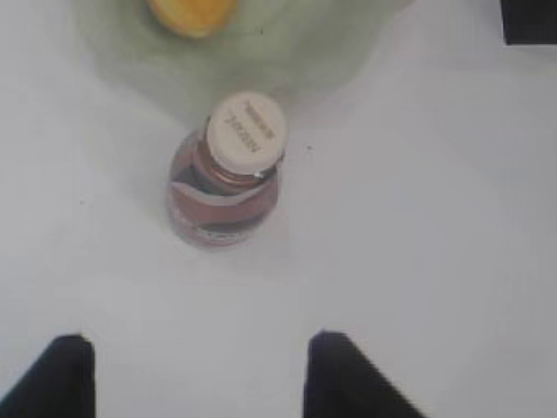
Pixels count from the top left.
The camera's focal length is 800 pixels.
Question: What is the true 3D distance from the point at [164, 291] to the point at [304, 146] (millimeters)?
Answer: Approximately 123 mm.

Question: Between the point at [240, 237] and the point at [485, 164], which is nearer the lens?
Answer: The point at [240, 237] is nearer.

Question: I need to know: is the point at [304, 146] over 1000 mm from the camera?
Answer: No.

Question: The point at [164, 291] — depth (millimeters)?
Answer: It's about 462 mm away.

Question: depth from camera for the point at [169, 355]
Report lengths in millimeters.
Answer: I'd say 456 mm.

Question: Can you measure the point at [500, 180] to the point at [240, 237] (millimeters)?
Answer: Just about 173 mm.

